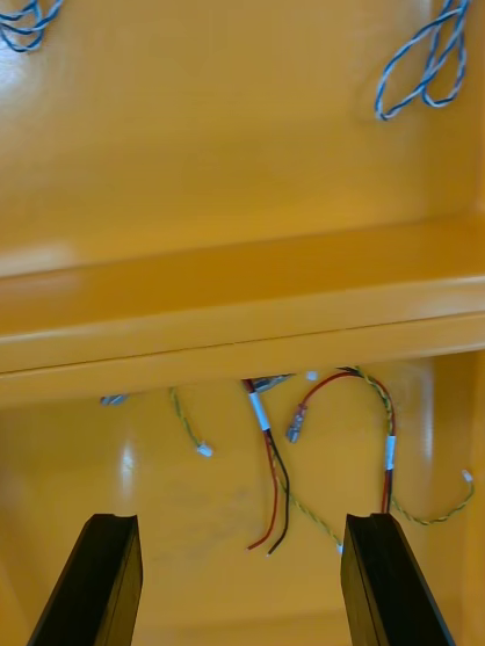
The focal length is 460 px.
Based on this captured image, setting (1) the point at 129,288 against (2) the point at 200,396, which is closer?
(1) the point at 129,288

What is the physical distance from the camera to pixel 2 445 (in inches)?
10.34

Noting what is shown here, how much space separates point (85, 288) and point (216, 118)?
9.2 centimetres

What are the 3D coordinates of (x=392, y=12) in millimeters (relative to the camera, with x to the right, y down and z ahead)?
(60, -125, 178)

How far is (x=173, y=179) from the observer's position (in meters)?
0.203

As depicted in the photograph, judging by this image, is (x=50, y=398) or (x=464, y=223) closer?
(x=50, y=398)

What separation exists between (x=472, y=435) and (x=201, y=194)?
0.205 meters

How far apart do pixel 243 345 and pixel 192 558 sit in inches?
7.87

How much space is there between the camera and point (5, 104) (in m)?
0.189

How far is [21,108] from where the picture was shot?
0.190 meters

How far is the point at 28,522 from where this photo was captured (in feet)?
0.941

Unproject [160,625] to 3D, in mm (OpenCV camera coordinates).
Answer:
(-58, 214, 328)

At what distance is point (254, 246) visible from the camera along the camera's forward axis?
21.4 centimetres

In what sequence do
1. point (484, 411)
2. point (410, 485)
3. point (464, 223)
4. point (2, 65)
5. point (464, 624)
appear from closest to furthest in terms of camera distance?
point (2, 65) → point (464, 223) → point (484, 411) → point (410, 485) → point (464, 624)

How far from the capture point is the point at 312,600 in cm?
31.9

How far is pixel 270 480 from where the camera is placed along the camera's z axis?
0.276 meters

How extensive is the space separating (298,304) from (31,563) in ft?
0.872

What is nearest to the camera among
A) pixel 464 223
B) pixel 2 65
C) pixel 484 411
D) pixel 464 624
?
pixel 2 65

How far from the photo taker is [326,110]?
0.631 feet

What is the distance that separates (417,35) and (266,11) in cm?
6.2

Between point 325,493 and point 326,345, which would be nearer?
point 326,345

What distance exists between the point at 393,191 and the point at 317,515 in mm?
198

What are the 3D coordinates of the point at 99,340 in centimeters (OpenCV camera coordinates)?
(-5.2, 0.6, 16.6)
